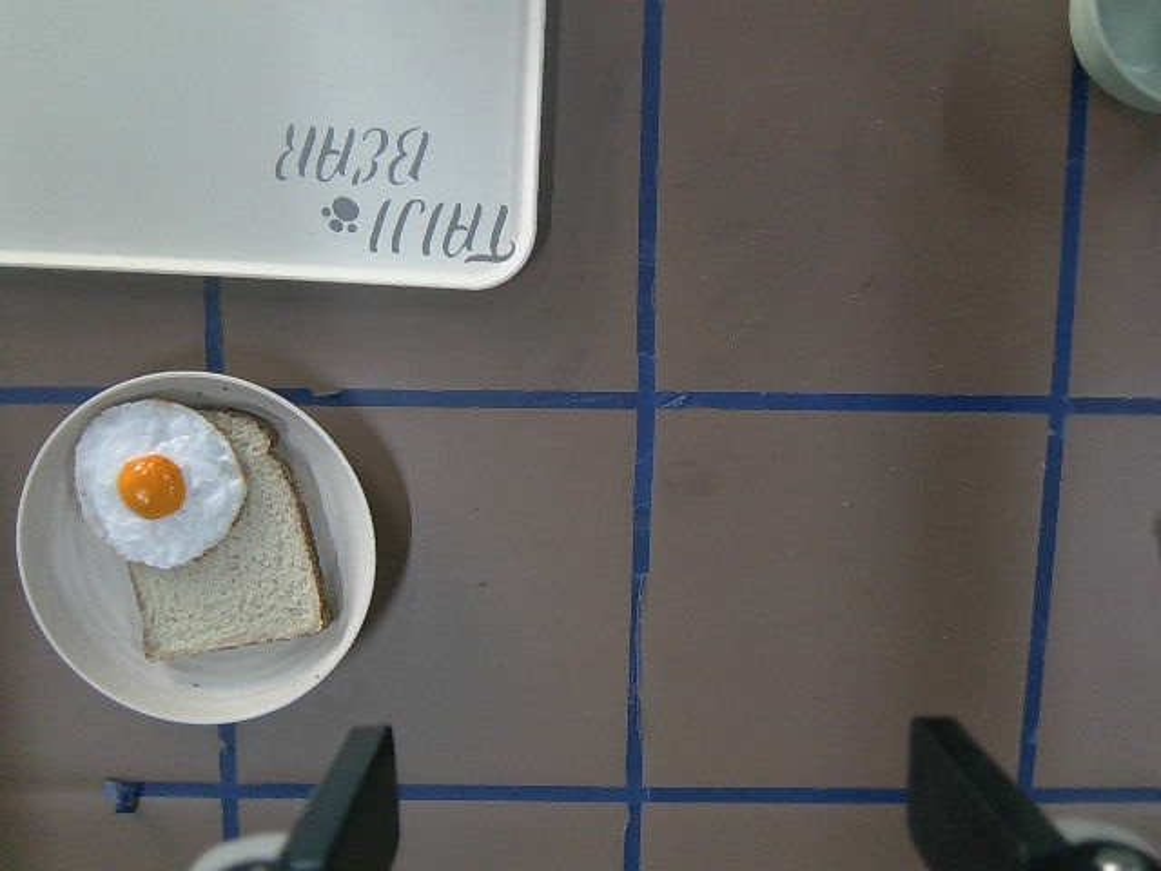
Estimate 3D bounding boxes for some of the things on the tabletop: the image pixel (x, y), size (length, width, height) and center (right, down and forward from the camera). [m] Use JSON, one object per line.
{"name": "white plate", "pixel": [78, 592], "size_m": [0.196, 0.192, 0.025], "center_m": [-0.213, 0.063, 0.478]}

